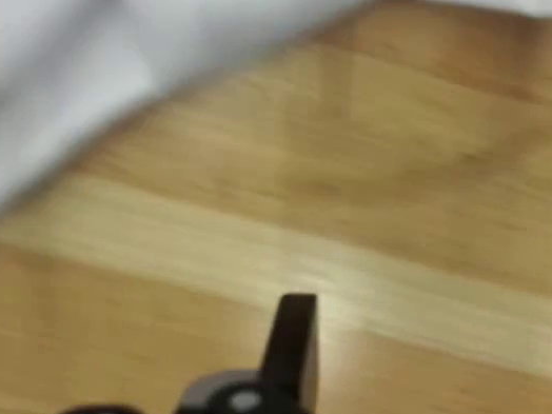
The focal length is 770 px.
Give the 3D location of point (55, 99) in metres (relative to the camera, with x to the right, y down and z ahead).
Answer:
(-0.053, -0.026, 0.203)

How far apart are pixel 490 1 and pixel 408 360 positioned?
10.9 cm

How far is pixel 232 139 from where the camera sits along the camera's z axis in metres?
0.211

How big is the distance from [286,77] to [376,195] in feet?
0.131

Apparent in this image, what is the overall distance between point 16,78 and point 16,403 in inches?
4.12

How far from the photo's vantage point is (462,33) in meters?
0.194

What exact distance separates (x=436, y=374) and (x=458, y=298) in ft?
0.088

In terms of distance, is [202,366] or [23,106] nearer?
[23,106]

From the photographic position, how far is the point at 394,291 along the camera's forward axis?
0.728 ft

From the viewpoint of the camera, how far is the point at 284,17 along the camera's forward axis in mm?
186

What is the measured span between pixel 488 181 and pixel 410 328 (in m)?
0.051

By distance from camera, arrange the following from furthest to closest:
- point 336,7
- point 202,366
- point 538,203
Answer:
point 202,366
point 538,203
point 336,7

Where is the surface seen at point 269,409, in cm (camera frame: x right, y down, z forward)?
(-0.1, 2.9, 11.1)

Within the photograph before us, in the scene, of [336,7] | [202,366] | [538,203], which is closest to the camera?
[336,7]

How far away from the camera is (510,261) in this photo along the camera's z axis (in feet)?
0.705

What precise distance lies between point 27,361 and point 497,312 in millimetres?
140

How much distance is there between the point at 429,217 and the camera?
213mm

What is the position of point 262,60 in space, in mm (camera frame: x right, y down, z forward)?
(-3, -37, 202)

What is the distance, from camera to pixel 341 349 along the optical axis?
231 mm

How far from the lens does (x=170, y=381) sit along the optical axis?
0.240m

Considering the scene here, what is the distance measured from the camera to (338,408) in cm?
23.8

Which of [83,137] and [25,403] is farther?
[25,403]

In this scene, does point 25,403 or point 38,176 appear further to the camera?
point 25,403
